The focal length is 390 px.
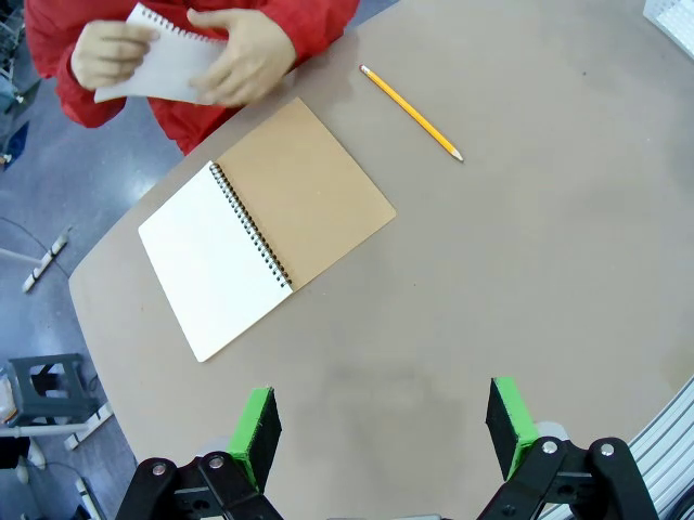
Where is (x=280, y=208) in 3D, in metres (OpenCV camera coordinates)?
(-0.076, -0.065, 0.439)

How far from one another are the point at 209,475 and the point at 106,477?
1.99m

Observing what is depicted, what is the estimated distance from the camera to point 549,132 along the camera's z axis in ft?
1.24

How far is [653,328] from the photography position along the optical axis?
1.024 feet

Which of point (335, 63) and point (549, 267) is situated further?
point (335, 63)

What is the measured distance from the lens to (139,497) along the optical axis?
7.9cm

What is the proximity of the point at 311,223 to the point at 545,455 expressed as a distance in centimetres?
36.6

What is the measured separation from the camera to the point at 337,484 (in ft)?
1.19

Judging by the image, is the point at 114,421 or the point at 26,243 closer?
the point at 114,421

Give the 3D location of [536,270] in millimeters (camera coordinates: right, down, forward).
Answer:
(187, 4, 358)

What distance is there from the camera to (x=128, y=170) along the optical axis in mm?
1708

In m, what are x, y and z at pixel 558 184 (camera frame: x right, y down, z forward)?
(0.223, -0.086, 0.366)

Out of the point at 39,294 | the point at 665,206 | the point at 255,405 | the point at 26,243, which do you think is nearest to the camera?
the point at 255,405

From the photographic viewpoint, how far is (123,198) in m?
1.68

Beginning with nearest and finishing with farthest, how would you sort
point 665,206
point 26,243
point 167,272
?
point 665,206
point 167,272
point 26,243

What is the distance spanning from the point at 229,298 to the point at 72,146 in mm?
2269

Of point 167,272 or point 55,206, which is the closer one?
point 167,272

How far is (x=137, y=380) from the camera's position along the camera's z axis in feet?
1.47

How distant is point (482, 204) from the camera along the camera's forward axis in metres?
0.38

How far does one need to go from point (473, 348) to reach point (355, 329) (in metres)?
0.12

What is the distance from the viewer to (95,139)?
6.053 feet

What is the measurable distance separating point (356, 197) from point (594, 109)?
0.30 meters

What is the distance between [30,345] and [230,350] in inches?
85.71
